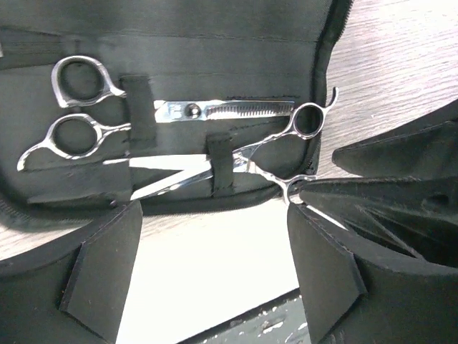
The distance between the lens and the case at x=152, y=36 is 17.8cm.
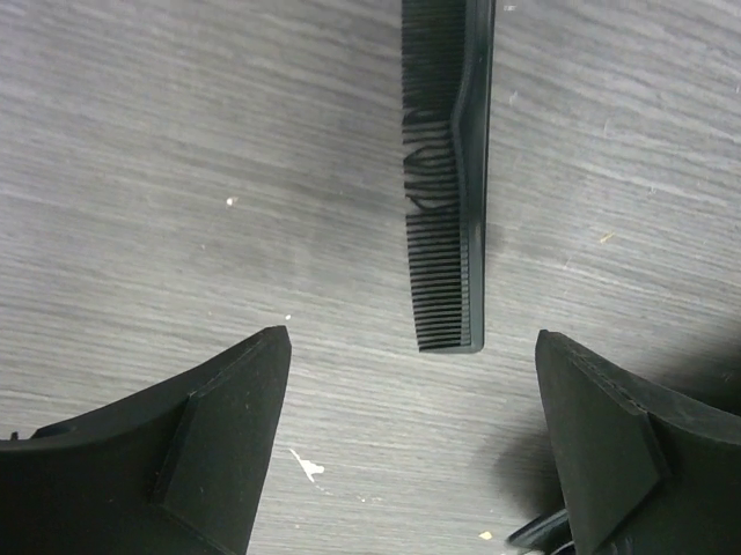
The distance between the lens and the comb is 15.2cm.
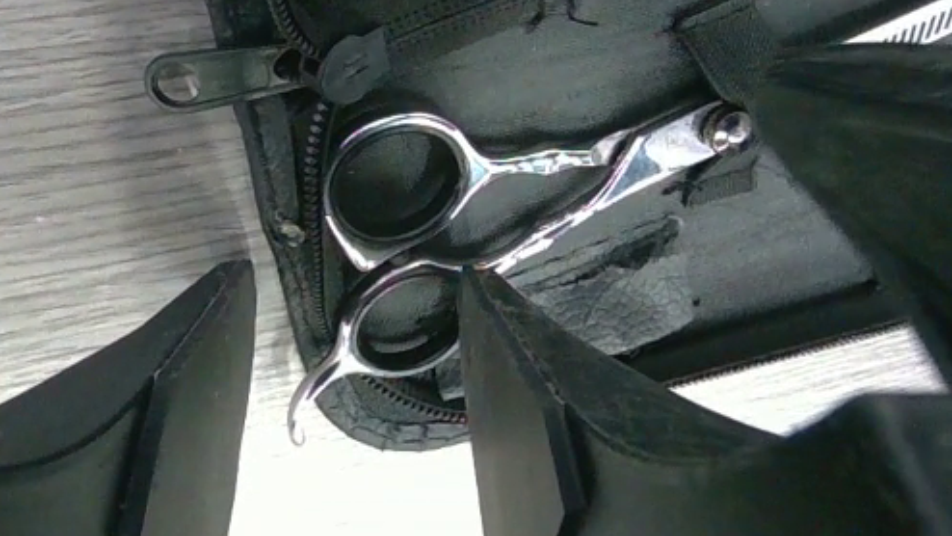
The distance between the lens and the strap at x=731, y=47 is 14.6cm.
